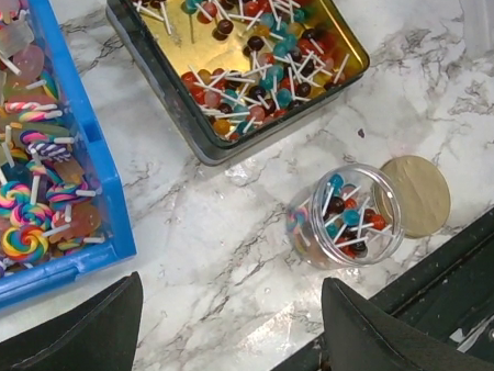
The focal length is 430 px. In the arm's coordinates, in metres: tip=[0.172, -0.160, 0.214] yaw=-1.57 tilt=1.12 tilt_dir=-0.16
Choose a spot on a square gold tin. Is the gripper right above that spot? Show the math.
Square gold tin: pixel (163, 56)
Where the gripper would land: (161, 310)
Gap right in the image ≈ -0.014 m
Gap up in the image ≈ 0.187 m
Image right, in the arm's axes = (cos(yaw), sin(yaw)) = (cos(-1.57), sin(-1.57)) = (0.001, -1.000)
Image up, in the arm's axes = (-sin(yaw), cos(yaw)) = (1.000, 0.001)
Move = gap right × image right + gap up × image up = -0.014 × (0.001, -1.000) + 0.187 × (1.000, 0.001) = (0.187, 0.014) m
Goal = tip + move = (0.172, -0.160) + (0.187, 0.014) = (0.359, -0.146) m
Length of the move = √(0.187² + 0.014²) = 0.188 m
Lined up (within 0.02 m)? 0.188 ≥ 0.02, so no
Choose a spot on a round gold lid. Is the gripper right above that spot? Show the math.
Round gold lid: pixel (420, 188)
Where the gripper would land: (161, 310)
Gap right in the image ≈ 0.248 m
Gap up in the image ≈ 0.123 m
Image right, in the arm's axes = (cos(yaw), sin(yaw)) = (cos(-1.57), sin(-1.57)) = (0.001, -1.000)
Image up, in the arm's axes = (-sin(yaw), cos(yaw)) = (1.000, 0.001)
Move = gap right × image right + gap up × image up = 0.248 × (0.001, -1.000) + 0.123 × (1.000, 0.001) = (0.123, -0.248) m
Goal = tip + move = (0.172, -0.160) + (0.123, -0.248) = (0.295, -0.408) m
Length of the move = √(0.123² + (-0.248)²) = 0.277 m
Lined up (within 0.02 m)? 0.277 ≥ 0.02, so no
